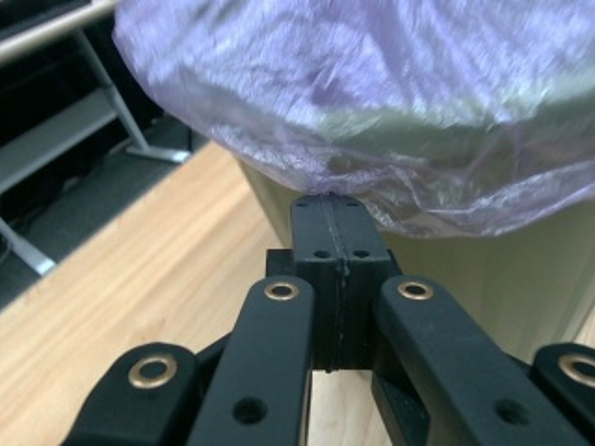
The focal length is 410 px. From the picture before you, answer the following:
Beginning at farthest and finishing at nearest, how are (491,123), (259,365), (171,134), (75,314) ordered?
(171,134), (75,314), (491,123), (259,365)

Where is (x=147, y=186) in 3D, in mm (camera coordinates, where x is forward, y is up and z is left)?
(1852, 167, 691)

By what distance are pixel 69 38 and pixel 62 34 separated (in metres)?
0.442

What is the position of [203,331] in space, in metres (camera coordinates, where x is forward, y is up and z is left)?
(0.315, -0.085, 0.074)

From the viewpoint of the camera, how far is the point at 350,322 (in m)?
0.087

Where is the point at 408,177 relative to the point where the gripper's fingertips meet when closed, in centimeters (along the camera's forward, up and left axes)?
(0.3, 2.1, -2.4)

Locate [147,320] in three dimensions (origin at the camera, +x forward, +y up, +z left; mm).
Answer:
(340, -83, 127)

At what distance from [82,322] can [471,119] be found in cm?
36.7

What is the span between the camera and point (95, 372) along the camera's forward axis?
31.1cm

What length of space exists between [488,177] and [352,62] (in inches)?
2.01

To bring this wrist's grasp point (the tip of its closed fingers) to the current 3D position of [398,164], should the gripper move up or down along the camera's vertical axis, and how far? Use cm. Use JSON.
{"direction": "up", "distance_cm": 2.4}

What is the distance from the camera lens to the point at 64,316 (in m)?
0.370

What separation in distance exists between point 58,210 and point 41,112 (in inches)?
17.95

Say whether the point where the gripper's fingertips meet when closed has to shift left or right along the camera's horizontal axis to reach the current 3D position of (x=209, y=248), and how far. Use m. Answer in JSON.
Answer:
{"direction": "left", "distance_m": 0.094}

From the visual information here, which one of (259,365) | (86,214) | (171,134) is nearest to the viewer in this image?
(259,365)

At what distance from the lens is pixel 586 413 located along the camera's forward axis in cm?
5.1

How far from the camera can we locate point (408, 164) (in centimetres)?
11.4

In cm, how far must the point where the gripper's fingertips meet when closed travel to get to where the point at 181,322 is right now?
24.9

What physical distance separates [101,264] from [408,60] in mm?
393

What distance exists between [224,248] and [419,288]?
0.323 meters

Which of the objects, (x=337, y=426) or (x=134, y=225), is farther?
(x=134, y=225)

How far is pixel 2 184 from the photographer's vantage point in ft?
5.349

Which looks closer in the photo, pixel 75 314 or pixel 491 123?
pixel 491 123

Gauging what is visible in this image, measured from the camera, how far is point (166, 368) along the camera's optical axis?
0.194ft

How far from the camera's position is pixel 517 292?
15.6 centimetres

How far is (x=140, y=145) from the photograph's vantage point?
2.072m

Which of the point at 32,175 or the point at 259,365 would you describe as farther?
the point at 32,175
